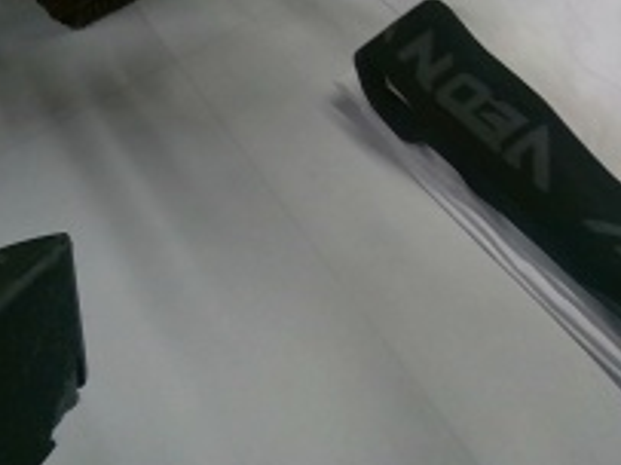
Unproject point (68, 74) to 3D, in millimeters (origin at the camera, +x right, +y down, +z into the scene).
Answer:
(-111, -73, 311)

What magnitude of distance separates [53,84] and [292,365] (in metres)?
0.19

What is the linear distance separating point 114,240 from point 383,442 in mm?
125

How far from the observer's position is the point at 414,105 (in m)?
0.22

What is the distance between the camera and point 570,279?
0.635 feet

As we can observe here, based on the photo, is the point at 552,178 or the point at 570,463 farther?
the point at 552,178

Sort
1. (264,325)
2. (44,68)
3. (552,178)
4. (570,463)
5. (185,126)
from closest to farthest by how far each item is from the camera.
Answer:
1. (570,463)
2. (552,178)
3. (264,325)
4. (185,126)
5. (44,68)

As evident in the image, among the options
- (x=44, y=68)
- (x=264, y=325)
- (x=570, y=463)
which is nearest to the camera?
(x=570, y=463)

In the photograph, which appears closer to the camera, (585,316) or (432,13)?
(585,316)

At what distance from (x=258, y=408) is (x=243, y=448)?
0.01 metres

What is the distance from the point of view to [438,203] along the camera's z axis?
22.9 cm

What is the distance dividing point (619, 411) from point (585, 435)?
0.039 feet

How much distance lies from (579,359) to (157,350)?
0.430 feet

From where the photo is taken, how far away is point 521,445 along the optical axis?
0.588 feet

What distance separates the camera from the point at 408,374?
0.20 m

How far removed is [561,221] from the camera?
0.625 feet

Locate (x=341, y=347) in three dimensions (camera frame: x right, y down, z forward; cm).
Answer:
(1.0, 3.5, 20.7)

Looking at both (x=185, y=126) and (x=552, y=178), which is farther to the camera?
(x=185, y=126)

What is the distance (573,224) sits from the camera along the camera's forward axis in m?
0.19

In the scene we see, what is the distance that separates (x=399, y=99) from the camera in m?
0.23

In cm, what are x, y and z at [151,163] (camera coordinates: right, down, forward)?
(-6.3, -2.8, 26.8)

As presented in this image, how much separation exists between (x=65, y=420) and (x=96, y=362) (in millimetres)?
20

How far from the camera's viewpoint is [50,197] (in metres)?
0.27
